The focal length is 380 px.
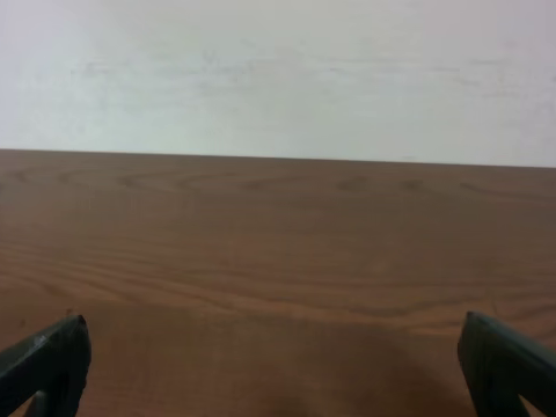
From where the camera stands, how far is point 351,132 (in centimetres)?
58.1

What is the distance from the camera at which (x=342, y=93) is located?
0.554 metres

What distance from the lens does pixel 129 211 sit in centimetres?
48.1

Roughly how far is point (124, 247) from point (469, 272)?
35.8cm

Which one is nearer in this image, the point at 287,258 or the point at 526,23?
the point at 287,258

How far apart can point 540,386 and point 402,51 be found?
1.712 ft

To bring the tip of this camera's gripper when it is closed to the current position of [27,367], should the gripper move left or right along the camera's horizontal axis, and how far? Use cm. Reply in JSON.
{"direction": "left", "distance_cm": 4.6}

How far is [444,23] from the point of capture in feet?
1.603

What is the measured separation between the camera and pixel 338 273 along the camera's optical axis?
1.197ft

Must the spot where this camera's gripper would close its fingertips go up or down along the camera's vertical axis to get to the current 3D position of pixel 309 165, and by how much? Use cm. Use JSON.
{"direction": "up", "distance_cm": 10.3}

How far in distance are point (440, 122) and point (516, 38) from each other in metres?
0.133

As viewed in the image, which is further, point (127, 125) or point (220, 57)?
point (127, 125)

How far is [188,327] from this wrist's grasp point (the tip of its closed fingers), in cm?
23.9

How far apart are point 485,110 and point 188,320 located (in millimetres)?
488

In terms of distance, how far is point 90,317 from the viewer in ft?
1.064

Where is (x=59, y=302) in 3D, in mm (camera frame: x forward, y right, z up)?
(343, -202, -87)

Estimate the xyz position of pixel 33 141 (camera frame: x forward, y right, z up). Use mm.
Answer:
(684, -455, 124)

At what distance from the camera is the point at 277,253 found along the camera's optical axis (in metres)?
0.396

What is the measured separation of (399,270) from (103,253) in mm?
310

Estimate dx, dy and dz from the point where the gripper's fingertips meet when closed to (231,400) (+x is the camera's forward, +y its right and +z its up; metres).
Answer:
(0.160, -0.030, -0.096)

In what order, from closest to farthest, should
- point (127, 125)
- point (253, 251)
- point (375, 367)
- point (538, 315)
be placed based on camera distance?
point (375, 367), point (538, 315), point (253, 251), point (127, 125)

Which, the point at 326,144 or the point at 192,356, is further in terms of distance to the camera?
the point at 326,144

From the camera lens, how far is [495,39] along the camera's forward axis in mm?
488

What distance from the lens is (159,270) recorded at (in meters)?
0.377

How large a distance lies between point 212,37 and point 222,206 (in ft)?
0.833

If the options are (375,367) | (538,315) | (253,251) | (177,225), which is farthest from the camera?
(177,225)

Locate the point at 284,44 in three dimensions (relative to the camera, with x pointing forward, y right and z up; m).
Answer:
(0.532, 0.009, 0.233)
